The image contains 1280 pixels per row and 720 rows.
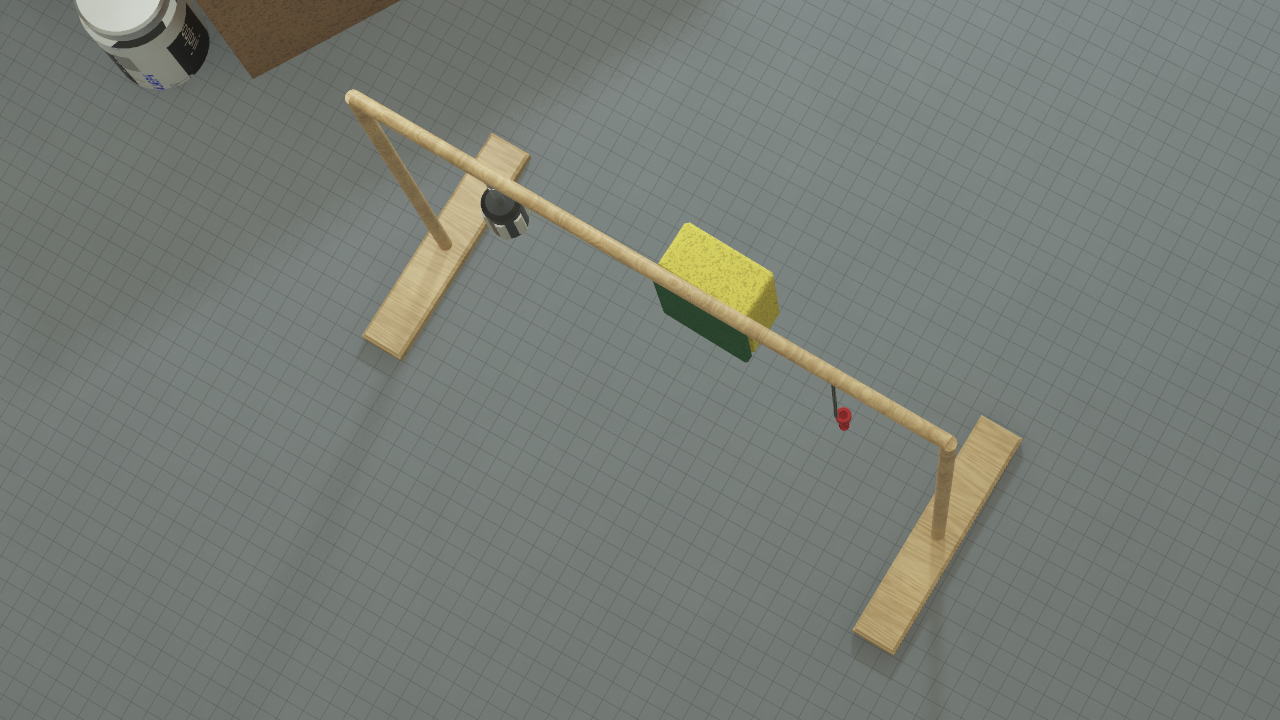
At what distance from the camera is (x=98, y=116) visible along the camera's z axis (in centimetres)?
184.1

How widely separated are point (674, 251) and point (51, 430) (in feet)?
1.77

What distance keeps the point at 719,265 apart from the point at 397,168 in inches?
9.63

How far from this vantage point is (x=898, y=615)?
171.0cm

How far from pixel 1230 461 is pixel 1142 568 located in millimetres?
89

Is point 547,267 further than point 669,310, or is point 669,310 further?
point 547,267

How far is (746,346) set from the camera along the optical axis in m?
1.49

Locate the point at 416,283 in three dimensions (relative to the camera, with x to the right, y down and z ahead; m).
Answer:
(-0.146, -0.050, 1.784)

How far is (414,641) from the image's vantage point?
5.730ft

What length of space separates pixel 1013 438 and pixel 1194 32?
0.978 feet

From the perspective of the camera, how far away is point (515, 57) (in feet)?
5.98

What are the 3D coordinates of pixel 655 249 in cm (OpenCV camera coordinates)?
(1.0, -7.2, 178.7)

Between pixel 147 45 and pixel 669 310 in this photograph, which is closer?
pixel 669 310

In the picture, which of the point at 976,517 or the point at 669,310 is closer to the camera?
the point at 669,310

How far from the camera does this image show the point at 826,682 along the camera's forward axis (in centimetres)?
171.8

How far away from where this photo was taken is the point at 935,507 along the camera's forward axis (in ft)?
5.25

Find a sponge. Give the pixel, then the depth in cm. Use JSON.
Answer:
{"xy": [720, 283], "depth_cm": 145.0}

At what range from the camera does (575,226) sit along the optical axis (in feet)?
4.75
